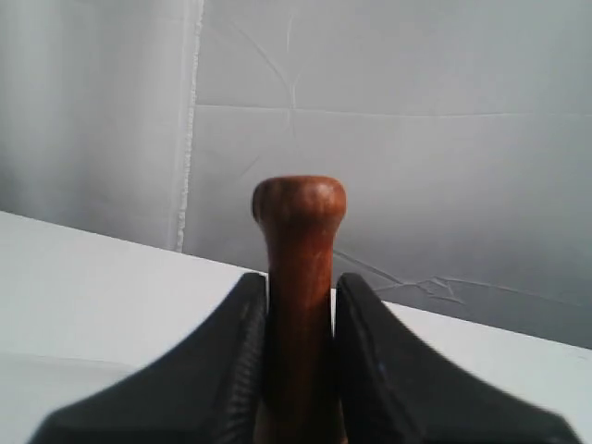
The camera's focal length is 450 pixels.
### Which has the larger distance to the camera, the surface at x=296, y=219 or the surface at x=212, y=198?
I'd go with the surface at x=212, y=198.

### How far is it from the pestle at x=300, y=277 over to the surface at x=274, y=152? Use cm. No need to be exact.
Approximately 44 centimetres.

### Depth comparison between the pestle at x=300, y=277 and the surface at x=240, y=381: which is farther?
That's the pestle at x=300, y=277.

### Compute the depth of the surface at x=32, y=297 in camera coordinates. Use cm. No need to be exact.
I'd say 39 centimetres.

